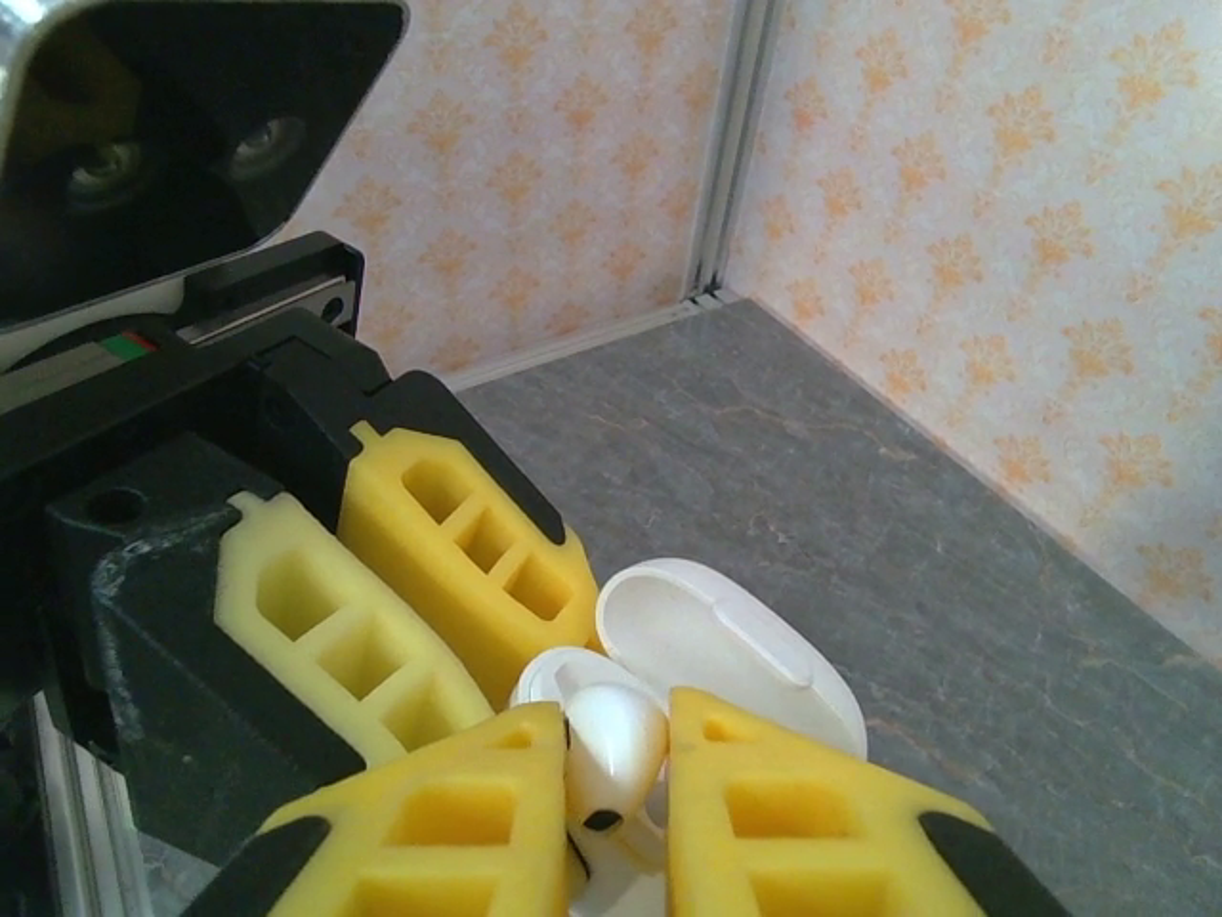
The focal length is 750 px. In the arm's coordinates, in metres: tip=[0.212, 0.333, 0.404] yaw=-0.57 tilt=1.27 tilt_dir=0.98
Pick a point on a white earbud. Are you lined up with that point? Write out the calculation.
White earbud: at (615, 744)
Going straight down, the gripper lands at: (621, 733)
Gap right in the picture: about -0.002 m
Gap up in the picture: about -0.007 m
Picture right, in the arm's axes = (cos(yaw), sin(yaw)) = (cos(-0.57), sin(-0.57)) = (0.842, -0.540)
Picture up, in the arm's axes = (-sin(yaw), cos(yaw)) = (0.540, 0.842)
Move = gap right * picture right + gap up * picture up = -0.002 * (0.842, -0.540) + (-0.007) * (0.540, 0.842) = (-0.005, -0.005) m
Target = tip + move = (0.212, 0.333) + (-0.005, -0.005) = (0.207, 0.328) m
Length of the move = sqrt((-0.005)^2 + (-0.005)^2) = 0.007 m
Lined up (within 0.02 m)? 0.007 < 0.02, so yes
